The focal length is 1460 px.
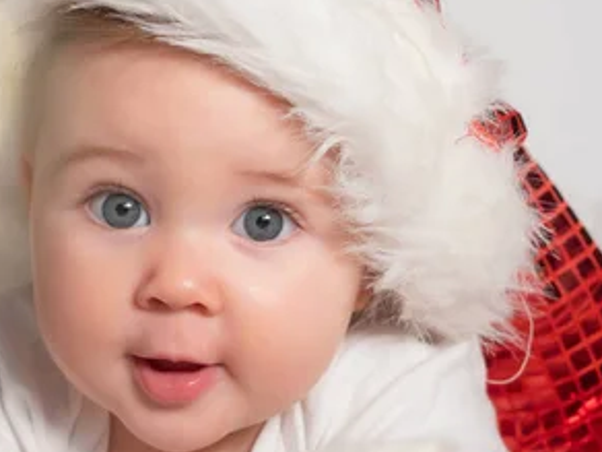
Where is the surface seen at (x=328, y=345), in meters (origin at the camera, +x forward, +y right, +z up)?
(1.13, 0.02, -0.09)

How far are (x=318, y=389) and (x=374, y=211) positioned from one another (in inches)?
7.9

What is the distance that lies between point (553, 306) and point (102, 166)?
49cm

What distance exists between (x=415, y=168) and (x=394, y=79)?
7 cm

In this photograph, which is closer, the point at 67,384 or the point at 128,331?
the point at 128,331

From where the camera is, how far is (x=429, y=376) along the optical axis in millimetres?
1236

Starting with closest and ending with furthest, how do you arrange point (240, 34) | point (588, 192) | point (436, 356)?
point (240, 34) < point (436, 356) < point (588, 192)

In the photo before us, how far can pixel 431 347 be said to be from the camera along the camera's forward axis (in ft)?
4.17

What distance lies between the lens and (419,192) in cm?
112

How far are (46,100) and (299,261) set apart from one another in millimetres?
244

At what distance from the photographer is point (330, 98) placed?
106 centimetres

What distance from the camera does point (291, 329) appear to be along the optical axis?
1094 mm

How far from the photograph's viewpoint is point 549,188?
4.42 feet

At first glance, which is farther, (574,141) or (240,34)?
(574,141)

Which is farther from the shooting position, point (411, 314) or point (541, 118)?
point (541, 118)

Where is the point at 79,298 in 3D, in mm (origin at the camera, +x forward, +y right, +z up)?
(1083, -165, -54)

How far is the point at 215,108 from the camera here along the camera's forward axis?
1056 millimetres

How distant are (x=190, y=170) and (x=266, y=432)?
0.97 ft

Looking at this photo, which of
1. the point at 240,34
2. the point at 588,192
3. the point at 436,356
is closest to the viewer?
the point at 240,34

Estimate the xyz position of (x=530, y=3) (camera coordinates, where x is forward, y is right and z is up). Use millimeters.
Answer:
(2309, 360, 349)

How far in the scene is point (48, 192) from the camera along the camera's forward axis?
3.67 ft

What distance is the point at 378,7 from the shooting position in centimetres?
112

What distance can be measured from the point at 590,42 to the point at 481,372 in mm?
1154
